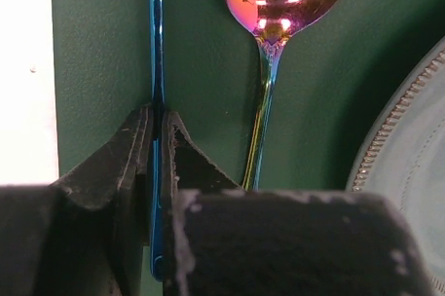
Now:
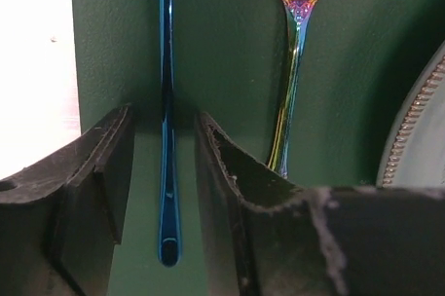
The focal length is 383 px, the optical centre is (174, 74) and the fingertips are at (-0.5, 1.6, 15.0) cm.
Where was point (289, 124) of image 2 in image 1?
[261, 151]
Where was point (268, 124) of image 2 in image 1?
[242, 149]
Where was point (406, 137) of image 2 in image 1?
[368, 169]
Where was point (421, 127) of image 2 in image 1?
[381, 160]
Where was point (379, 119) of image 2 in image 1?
[344, 151]
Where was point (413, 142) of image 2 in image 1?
[375, 173]
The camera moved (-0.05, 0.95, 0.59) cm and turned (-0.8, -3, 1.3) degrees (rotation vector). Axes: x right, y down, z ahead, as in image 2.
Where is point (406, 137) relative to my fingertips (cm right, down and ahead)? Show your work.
Same point in image 1: (368, 169)
Lens distortion: small
With the camera's turn undone = (368, 169) rotated by (0.8, 3, -1.3) degrees = (395, 161)
Parallax in y = 161 − 137 = 24 px
Pixels from centre = 161 − 74 = 87 px
Depth = (focal length × move down − pixels from centre × move ahead) ÷ parallax = (383 × 0.95 − 87 × 0.59) ÷ 24 = (363.85 − 51.33) ÷ 24 = 312.52 ÷ 24 = 13.0 cm
Right of the camera = (x − centre x) × depth ÷ focal length = (406 − 174) × 13.0 ÷ 383 = 7.9 cm
Down from the camera = (y − centre y) × depth ÷ focal length = (137 − 74) × 13.0 ÷ 383 = 2.1 cm
Offset = (right, down, depth) − fingertips = (7.9, 2.1, 13.0) − (-0.5, 1.6, 15.0) = (8.4, 0.5, -2.0) cm
Is that point where the fingertips would close? no
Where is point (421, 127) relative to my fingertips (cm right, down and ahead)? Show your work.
Same point in image 1: (381, 160)
Lens distortion: small
With the camera's turn undone = (381, 160) rotated by (0.8, 3, -1.3) degrees = (409, 152)
Parallax in y = 152 − 127 = 25 px
Pixels from centre = 152 − 74 = 78 px
Depth = (focal length × move down − pixels from centre × move ahead) ÷ parallax = (383 × 0.95 − 78 × 0.59) ÷ 25 = (363.85 − 46.02) ÷ 25 = 317.83 ÷ 25 = 12.7 cm
Right of the camera = (x − centre x) × depth ÷ focal length = (421 − 174) × 12.7 ÷ 383 = 8.2 cm
Down from the camera = (y − centre y) × depth ÷ focal length = (127 − 74) × 12.7 ÷ 383 = 1.8 cm
Offset = (right, down, depth) − fingertips = (8.2, 1.8, 12.7) − (-0.5, 1.6, 15.0) = (8.7, 0.2, -2.3) cm
Is that point where the fingertips would close? no
